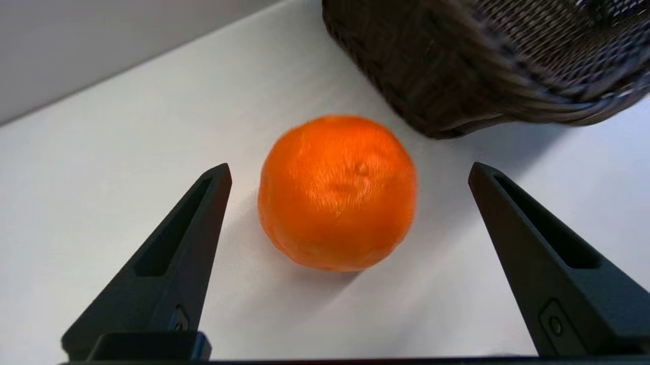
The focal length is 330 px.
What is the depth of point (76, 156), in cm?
18.4
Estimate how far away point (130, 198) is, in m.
0.181
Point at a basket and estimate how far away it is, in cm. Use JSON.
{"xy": [475, 64], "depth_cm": 13.2}
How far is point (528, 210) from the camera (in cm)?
9.5
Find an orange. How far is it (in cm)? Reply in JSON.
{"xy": [339, 184], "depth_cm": 13.0}
